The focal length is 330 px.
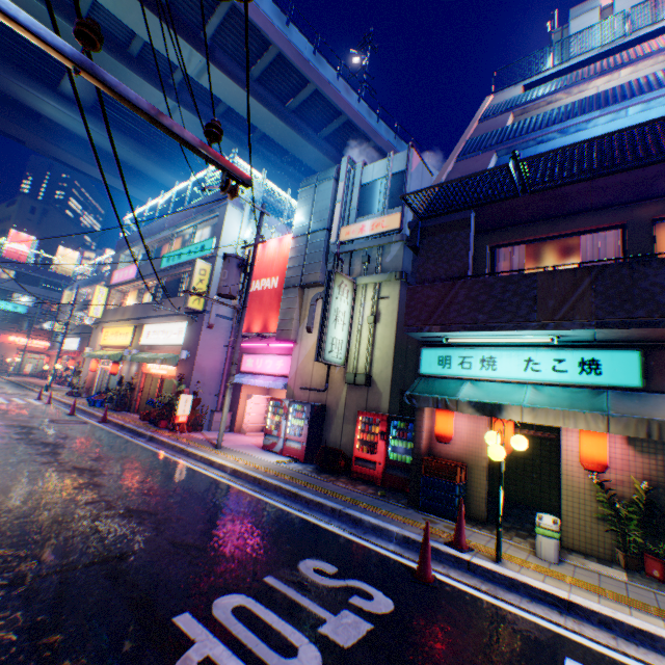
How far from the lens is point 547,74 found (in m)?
14.0

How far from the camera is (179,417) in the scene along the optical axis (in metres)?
14.2

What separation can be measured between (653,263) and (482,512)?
6.21m

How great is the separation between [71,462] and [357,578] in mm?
8301

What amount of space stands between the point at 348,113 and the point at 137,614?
31.3m

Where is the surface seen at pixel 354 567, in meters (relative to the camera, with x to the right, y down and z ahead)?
(0.36, 3.75, 5.30)

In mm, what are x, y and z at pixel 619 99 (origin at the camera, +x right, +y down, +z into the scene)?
(7466, -6062, 8641)

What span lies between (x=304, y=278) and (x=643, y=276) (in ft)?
36.7

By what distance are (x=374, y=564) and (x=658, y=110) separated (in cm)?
1235

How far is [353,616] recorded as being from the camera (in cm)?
410

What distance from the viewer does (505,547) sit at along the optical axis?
6426 mm

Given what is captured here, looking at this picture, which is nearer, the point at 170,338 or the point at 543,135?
the point at 543,135

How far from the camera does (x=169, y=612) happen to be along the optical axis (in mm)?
3752

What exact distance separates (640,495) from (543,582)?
271 cm

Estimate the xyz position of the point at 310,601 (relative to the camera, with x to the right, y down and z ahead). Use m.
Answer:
(-0.29, 3.47, 4.30)

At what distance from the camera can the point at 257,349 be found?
17.1 m

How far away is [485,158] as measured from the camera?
10.0 m

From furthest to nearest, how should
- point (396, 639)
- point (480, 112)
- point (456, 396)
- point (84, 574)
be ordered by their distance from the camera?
point (480, 112)
point (456, 396)
point (84, 574)
point (396, 639)

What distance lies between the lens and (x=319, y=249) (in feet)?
47.6

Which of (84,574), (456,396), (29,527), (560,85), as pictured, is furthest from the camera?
(560,85)

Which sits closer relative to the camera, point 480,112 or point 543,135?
point 543,135

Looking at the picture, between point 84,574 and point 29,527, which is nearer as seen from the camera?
point 84,574

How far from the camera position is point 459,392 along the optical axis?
7.68 metres
